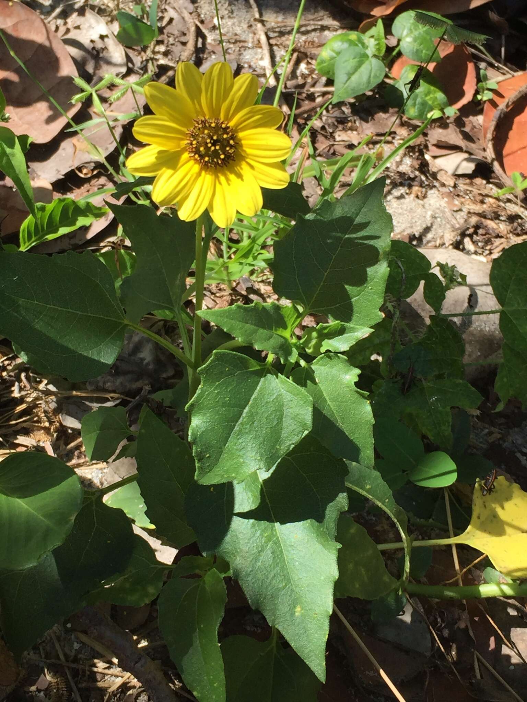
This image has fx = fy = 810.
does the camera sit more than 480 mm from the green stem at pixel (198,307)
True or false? false
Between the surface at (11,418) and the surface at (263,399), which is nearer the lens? the surface at (263,399)
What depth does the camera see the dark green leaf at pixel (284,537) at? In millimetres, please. 327 mm
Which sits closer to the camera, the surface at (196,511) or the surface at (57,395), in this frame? the surface at (196,511)
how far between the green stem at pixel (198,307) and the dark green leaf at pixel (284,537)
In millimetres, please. 105 mm
